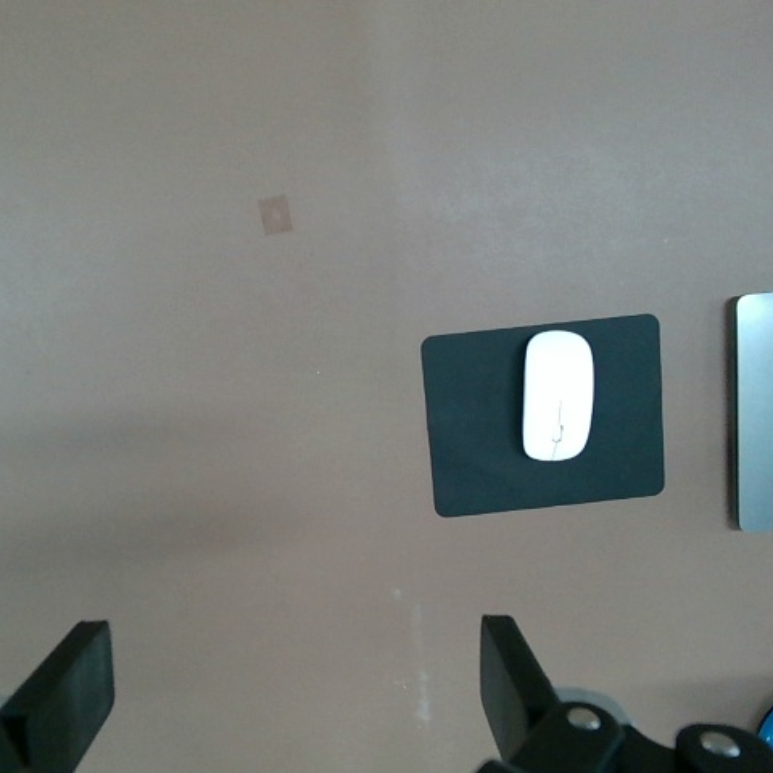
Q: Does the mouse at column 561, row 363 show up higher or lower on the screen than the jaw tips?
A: higher
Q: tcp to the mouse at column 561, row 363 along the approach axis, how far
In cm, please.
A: 36.6
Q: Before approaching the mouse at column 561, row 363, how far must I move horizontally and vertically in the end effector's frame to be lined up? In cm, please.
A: right 19.7, then up 5.6
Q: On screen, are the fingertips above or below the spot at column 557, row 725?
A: above
